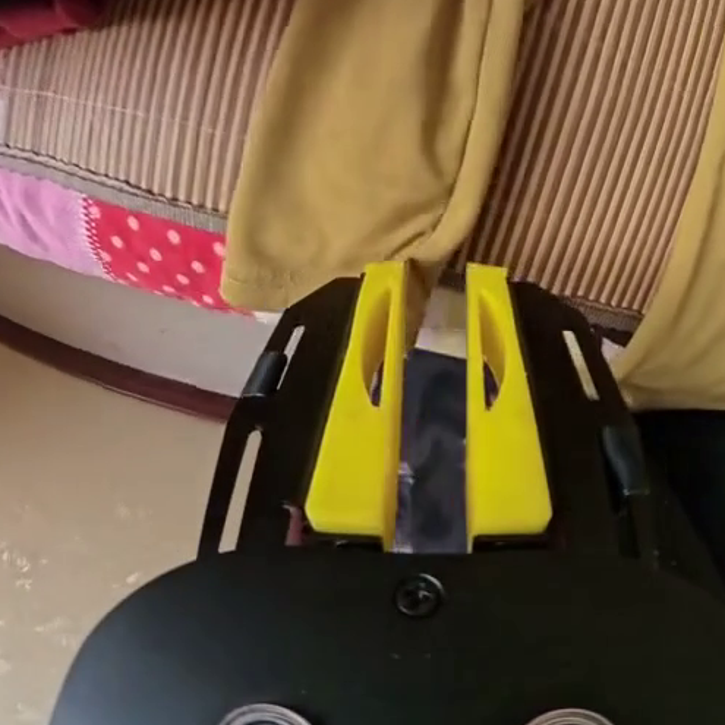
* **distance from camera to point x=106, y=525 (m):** 1.019
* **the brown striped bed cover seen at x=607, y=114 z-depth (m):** 0.191
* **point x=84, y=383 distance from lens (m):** 1.399
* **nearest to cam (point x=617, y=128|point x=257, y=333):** point x=617, y=128
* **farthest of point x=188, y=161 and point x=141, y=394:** point x=141, y=394
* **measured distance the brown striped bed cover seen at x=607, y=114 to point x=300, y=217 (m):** 0.203
